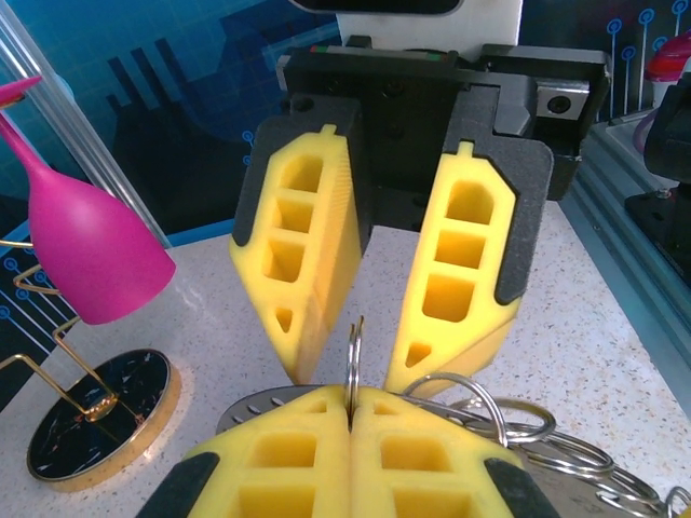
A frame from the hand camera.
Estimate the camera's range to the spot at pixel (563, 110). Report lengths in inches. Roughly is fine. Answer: Around 5 in.
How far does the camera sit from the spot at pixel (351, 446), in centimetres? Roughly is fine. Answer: Close to 7 cm.
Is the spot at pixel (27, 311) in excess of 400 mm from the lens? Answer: yes
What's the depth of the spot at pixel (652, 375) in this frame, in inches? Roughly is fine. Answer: Roughly 12 in.
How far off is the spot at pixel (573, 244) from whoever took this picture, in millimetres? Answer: I'd estimate 429 mm.
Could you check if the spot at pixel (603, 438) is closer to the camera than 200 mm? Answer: no
